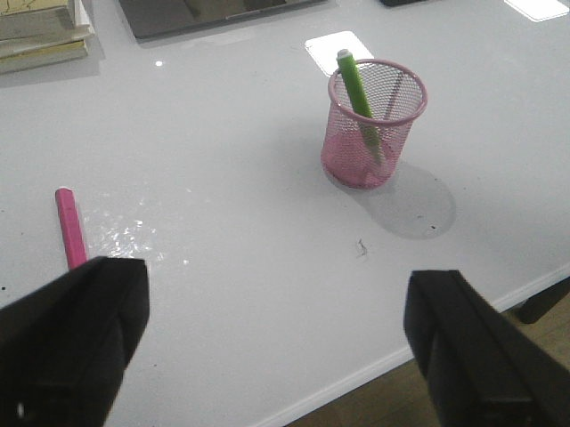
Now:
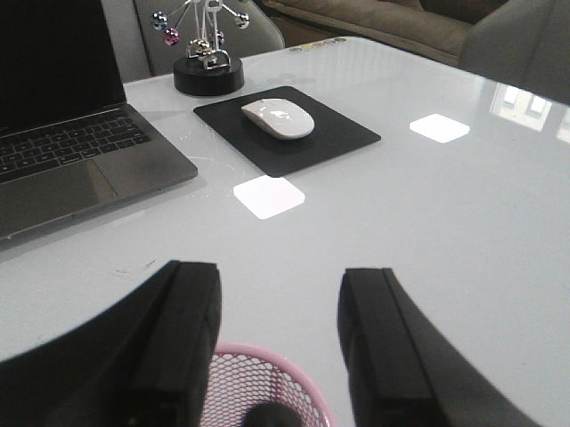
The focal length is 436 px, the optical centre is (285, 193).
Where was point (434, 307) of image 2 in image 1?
[480, 93]
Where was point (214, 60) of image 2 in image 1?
out of view
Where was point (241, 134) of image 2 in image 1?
out of view
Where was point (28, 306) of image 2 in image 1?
[245, 57]
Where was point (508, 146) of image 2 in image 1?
out of view
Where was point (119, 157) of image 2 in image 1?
out of view
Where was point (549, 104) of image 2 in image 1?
out of view
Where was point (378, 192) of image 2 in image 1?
[462, 25]
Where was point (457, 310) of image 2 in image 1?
[493, 97]
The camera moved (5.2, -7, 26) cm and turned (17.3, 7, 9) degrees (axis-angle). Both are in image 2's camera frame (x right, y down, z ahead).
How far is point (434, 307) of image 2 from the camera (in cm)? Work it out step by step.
Match in image 1: (480, 93)
Lens distortion: small
With the camera's turn undone = (480, 93) rotated by (-17.3, -7, -9) degrees = (408, 204)
Disparity in y = 204 - 307 = -103 px
Pixels from centre = 204 - 193 = 11 px
Depth = (focal length * move down - pixels from centre * move ahead) / disparity = (436 * (-7) - 11 * 26) / (-103) = (-3052 - 286) / (-103) = -3338 / (-103) = 32.4 cm
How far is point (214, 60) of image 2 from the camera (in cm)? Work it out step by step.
Match in image 1: out of view, so can't triangulate
Depth by eye ~ 64.9 cm
